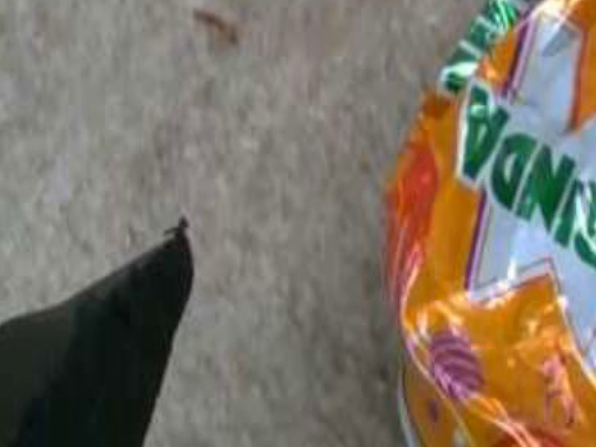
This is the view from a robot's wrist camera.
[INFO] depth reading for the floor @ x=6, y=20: 184 millimetres.
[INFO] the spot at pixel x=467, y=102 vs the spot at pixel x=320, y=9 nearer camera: The spot at pixel x=467, y=102.
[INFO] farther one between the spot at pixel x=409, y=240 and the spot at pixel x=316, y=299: The spot at pixel x=316, y=299.
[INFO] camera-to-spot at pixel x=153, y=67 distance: 174 millimetres.
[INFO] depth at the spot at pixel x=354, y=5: 161 millimetres.
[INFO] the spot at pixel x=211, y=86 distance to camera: 170 millimetres.
